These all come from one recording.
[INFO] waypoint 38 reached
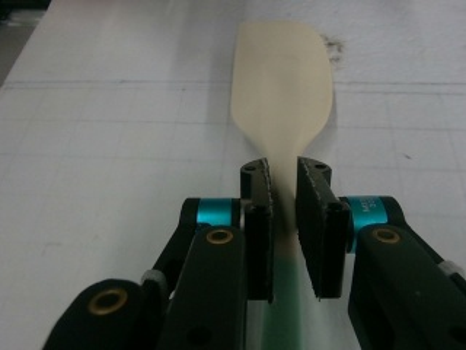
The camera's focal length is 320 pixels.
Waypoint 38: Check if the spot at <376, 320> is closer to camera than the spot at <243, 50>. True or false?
true
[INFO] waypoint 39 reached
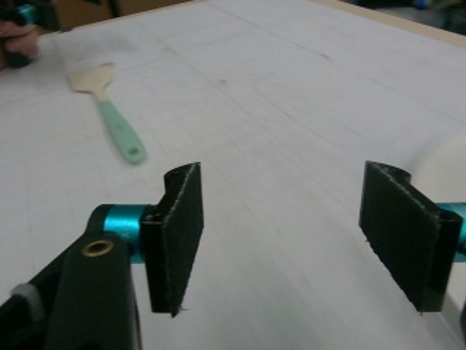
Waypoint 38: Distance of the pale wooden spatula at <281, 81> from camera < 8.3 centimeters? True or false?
false
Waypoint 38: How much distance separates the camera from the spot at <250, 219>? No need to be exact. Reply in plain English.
7 centimeters or so.
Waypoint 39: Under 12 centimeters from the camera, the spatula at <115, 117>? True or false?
false
